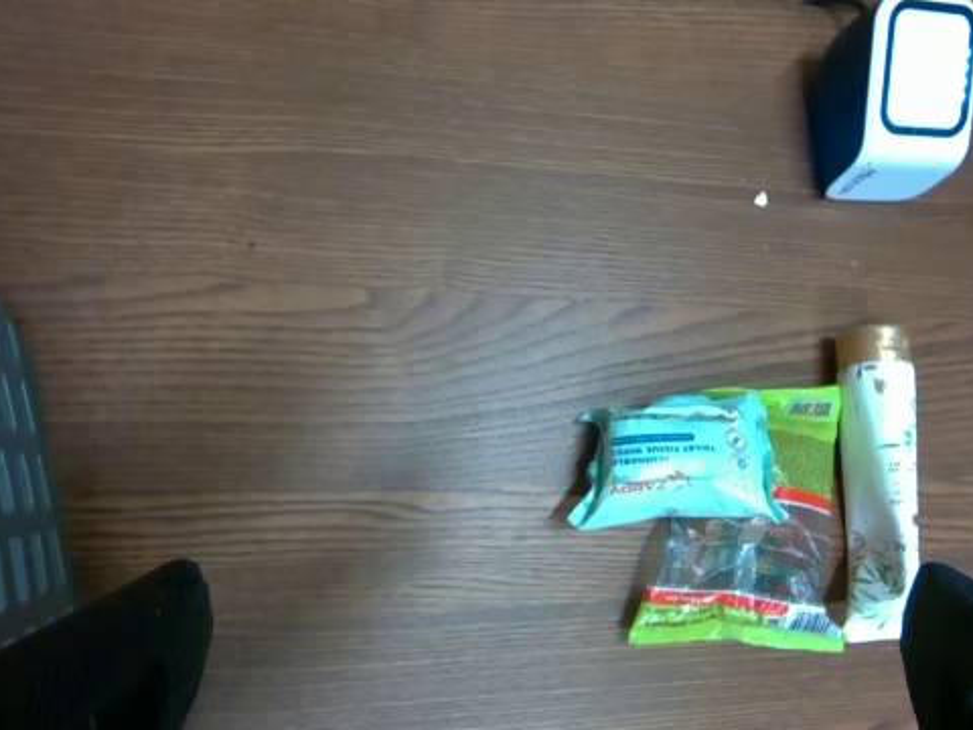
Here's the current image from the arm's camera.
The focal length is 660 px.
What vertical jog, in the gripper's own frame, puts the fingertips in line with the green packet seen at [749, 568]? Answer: 221 millimetres down
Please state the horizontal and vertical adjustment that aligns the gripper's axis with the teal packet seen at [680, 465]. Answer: 78 millimetres right, then 147 millimetres down
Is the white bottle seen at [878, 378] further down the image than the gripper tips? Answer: no
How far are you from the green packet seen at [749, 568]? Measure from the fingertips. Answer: 351 millimetres
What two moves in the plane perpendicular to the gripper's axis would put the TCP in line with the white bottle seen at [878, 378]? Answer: 221 millimetres right, then 126 millimetres down
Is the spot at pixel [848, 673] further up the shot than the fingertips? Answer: no
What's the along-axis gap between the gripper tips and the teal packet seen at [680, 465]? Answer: 247 millimetres
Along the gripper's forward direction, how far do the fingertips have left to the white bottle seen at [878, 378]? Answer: 317 millimetres
